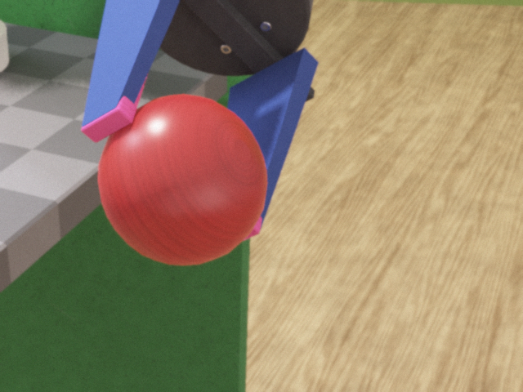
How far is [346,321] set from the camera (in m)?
1.88

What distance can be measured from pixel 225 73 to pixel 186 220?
0.455 ft

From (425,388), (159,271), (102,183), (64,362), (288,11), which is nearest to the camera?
(102,183)

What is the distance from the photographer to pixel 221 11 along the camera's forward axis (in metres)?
0.42

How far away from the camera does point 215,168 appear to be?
1.102 feet

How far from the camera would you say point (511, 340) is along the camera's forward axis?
1837 mm

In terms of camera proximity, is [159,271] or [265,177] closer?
[265,177]

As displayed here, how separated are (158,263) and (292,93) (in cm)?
58.8

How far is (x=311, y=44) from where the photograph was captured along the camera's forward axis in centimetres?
315.5

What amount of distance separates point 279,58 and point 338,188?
1.90 m

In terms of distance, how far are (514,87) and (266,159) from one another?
2.62 meters

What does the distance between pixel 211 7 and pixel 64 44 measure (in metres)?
0.46

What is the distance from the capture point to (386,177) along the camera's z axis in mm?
2384

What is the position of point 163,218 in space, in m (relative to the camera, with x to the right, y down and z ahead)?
(-0.033, 0.007, 0.335)

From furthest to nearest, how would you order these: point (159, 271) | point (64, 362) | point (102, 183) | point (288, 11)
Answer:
1. point (64, 362)
2. point (159, 271)
3. point (288, 11)
4. point (102, 183)

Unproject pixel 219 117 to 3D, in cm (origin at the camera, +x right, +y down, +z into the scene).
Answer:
(-1.4, -2.7, 34.7)

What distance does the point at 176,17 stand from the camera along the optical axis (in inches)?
17.23

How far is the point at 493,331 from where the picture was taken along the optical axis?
6.109ft

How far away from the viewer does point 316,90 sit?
2.83m

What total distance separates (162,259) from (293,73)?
0.373ft

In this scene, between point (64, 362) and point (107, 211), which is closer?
point (107, 211)

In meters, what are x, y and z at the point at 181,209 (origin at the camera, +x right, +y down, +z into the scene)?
(-0.026, 0.004, 0.334)

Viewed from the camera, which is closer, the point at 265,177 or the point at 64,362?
the point at 265,177
